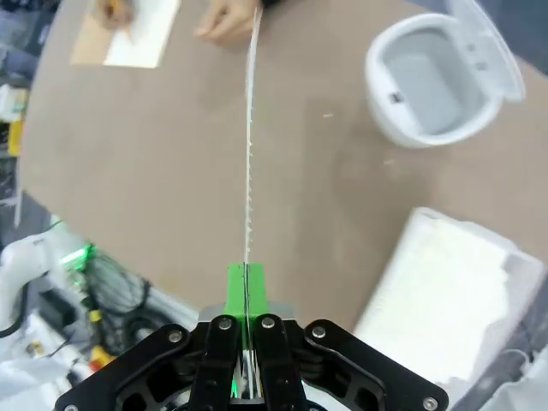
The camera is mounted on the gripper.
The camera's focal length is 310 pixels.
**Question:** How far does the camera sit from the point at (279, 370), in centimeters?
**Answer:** Looks like 8.4 centimeters.

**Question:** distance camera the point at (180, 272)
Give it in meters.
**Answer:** 0.537 meters, roughly.

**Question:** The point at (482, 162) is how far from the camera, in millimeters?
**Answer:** Approximately 371 millimeters.

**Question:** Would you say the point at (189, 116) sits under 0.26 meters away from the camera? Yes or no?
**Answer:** No.

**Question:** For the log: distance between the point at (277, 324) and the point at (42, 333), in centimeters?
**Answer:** ~120.7 centimeters

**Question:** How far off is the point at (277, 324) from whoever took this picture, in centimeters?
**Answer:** Looks like 10.7 centimeters.

